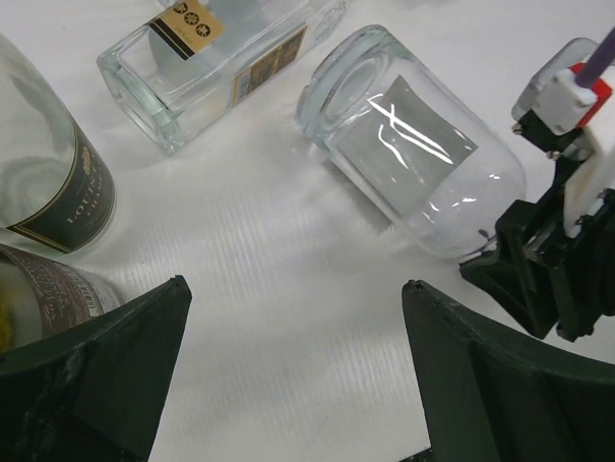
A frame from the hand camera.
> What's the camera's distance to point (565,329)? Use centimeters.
22.3 centimeters
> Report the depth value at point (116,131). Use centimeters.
30.2 centimeters
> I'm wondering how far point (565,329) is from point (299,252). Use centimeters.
18.5 centimeters
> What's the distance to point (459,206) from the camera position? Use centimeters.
29.6 centimeters
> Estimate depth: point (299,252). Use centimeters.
31.7 centimeters
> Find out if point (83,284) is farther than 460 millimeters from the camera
No
